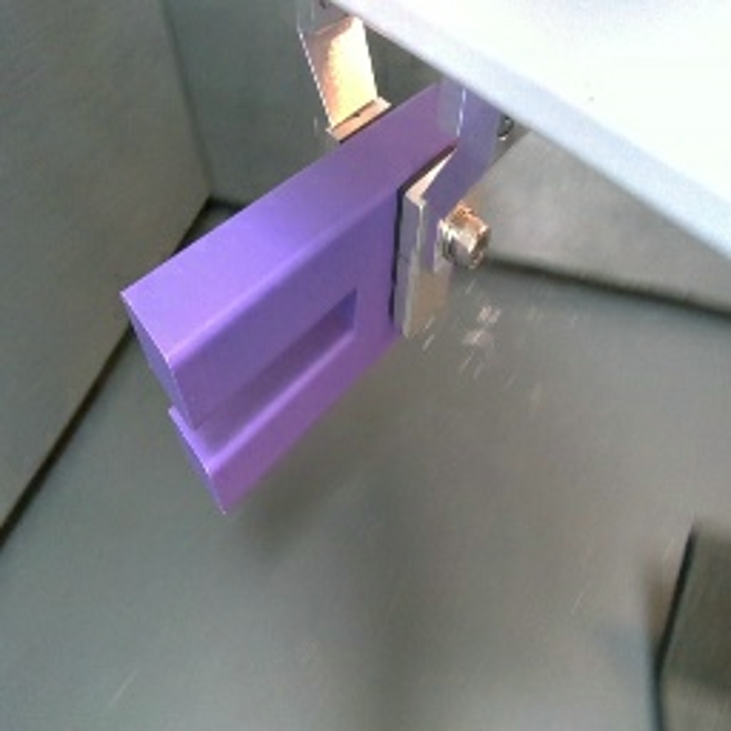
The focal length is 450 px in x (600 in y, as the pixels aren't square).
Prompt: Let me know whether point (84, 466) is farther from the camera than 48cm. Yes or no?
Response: no

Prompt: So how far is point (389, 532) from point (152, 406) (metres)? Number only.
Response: 0.122

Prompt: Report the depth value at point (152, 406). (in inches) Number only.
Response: 8.5

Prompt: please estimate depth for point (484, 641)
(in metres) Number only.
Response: 0.161

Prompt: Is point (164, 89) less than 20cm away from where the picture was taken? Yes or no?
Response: no

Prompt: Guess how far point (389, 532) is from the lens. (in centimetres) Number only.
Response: 18.2

